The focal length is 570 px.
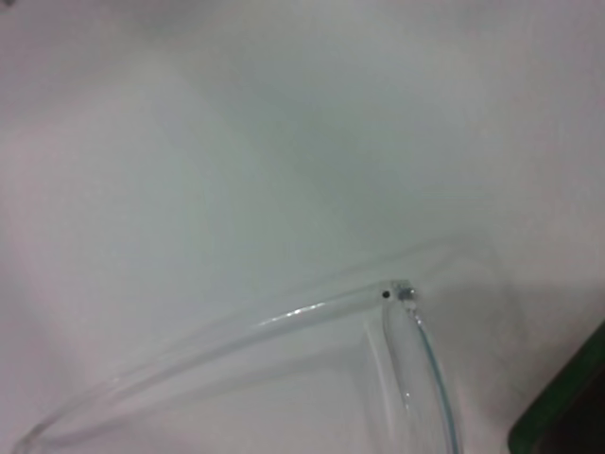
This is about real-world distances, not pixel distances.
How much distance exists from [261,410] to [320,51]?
0.13 metres

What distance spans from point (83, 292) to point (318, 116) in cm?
10.4

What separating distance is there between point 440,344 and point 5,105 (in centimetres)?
17.8

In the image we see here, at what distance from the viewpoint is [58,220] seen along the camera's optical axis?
7.94 inches

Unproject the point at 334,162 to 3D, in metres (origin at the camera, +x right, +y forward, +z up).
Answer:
(0.009, 0.206, 0.024)

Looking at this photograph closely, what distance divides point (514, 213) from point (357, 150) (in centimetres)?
6.2

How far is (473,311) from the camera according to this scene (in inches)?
8.37

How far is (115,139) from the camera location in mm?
202

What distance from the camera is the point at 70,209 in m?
0.20

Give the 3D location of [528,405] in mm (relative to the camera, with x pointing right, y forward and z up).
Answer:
(83, 218, -67)

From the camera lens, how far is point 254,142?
0.673ft

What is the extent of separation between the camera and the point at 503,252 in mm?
211

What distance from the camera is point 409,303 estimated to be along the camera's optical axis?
213 millimetres

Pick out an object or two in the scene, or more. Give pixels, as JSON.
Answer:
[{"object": "green glasses case", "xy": [558, 416]}, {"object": "clear glasses", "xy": [397, 294]}]

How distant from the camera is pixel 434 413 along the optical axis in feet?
0.71
